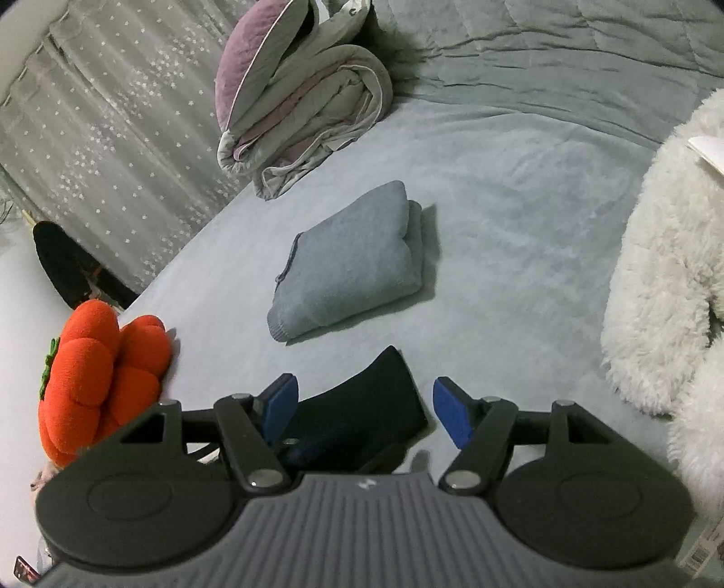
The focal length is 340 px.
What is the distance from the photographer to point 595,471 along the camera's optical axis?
4.9 centimetres

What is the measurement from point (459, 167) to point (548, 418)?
15.76 inches

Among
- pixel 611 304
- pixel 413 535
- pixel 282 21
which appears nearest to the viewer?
pixel 413 535

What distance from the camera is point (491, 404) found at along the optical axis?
9.0cm

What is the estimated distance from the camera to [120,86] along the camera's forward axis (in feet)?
4.884

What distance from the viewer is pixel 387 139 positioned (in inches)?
25.80

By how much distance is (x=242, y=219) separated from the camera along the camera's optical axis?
976 mm

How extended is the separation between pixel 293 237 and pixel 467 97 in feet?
1.387

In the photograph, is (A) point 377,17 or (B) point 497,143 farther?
(A) point 377,17

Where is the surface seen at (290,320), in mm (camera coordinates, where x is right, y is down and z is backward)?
(-85, 23, -373)

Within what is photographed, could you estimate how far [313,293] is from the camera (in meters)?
0.354

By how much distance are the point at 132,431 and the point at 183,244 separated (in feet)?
8.585

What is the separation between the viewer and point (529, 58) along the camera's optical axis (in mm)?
350

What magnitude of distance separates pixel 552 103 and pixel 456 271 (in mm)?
270

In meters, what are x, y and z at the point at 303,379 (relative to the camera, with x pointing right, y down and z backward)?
(-0.066, 0.085, -0.348)

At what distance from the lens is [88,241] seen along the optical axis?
197.9cm

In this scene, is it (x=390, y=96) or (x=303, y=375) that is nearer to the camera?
(x=303, y=375)

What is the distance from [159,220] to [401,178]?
231.2 cm

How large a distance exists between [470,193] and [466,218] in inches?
1.60

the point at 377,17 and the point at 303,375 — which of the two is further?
the point at 377,17

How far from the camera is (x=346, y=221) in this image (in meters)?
0.387

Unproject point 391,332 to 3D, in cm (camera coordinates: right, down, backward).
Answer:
(2.5, 3.0, -31.5)

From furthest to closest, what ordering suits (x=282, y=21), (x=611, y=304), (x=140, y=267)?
1. (x=140, y=267)
2. (x=282, y=21)
3. (x=611, y=304)
